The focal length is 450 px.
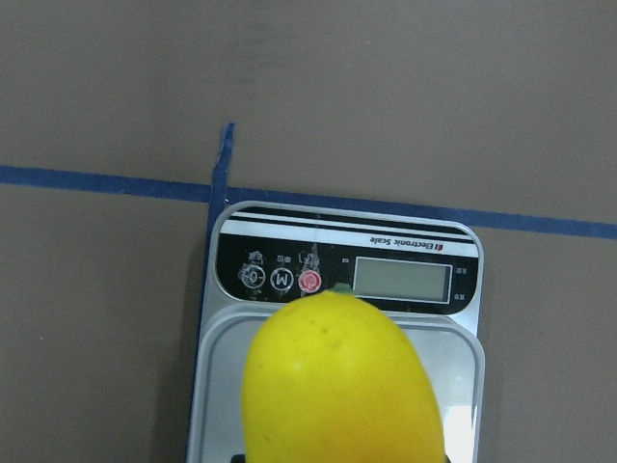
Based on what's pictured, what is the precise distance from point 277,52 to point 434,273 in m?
0.149

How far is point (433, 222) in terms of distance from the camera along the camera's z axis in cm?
24.3

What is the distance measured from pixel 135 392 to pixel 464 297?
0.185m

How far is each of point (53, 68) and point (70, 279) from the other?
111mm

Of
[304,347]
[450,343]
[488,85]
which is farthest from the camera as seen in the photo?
[488,85]

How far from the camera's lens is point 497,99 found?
0.267 metres

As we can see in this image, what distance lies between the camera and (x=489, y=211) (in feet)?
0.873

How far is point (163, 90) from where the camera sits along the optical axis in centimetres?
24.1

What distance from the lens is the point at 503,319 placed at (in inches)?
10.55

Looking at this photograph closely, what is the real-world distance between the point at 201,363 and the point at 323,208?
9.8cm

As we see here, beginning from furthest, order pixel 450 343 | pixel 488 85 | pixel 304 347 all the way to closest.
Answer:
pixel 488 85 → pixel 450 343 → pixel 304 347

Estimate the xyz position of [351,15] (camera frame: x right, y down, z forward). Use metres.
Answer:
(0.024, -0.124, 0.255)

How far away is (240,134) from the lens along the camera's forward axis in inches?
9.70

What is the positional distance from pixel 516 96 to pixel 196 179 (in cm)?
19.5

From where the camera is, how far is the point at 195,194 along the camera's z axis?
0.244m

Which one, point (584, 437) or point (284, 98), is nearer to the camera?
point (284, 98)

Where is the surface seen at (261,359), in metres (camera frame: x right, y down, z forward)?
(-0.016, 0.044, 0.155)

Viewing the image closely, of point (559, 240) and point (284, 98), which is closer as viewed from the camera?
point (284, 98)

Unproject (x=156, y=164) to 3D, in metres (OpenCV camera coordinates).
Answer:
(-0.082, -0.037, 0.241)

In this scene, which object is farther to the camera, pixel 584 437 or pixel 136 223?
pixel 584 437

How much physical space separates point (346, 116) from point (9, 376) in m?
0.230

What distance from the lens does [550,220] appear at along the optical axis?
0.892ft

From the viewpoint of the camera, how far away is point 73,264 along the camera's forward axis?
238 mm
